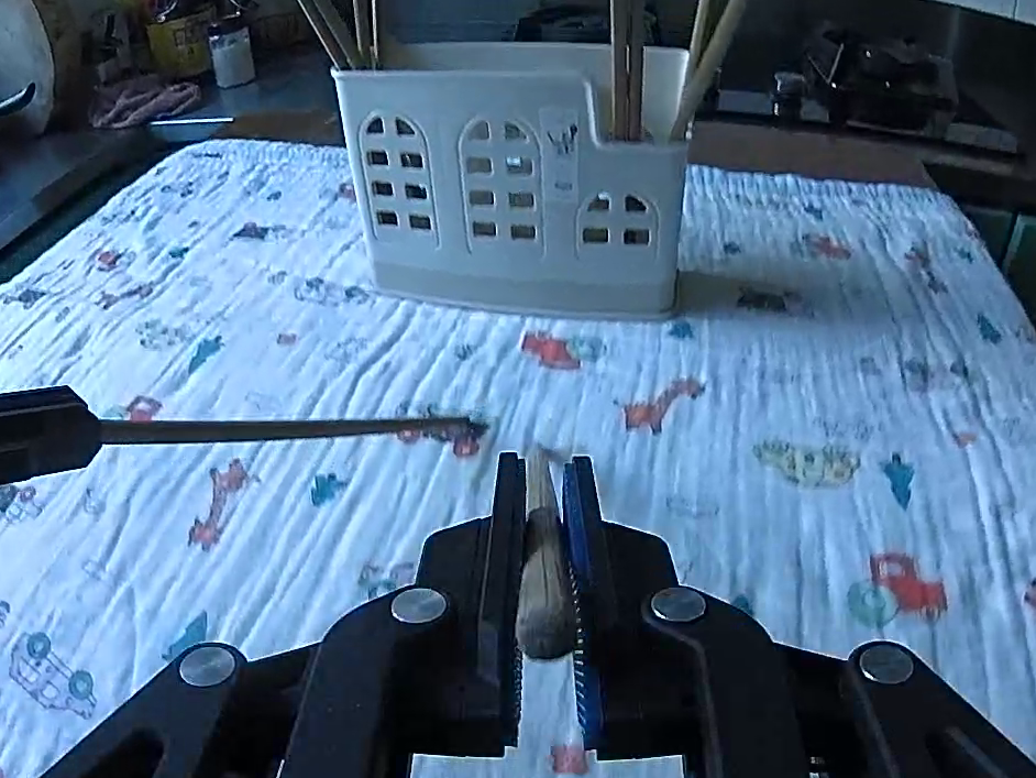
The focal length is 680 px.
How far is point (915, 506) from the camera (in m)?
0.264
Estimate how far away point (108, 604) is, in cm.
22.9
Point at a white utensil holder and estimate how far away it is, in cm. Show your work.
Pixel: (491, 186)
Opposite edges: (353, 172), (683, 183)
Span in the image = √((683 - 353)² + (183 - 172)²) = 330 px
Real span ≈ 18.6 cm
Distance = focal length · real span / span in the image = 680 · 18.6 / 330 = 38.3 cm
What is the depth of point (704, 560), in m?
0.253
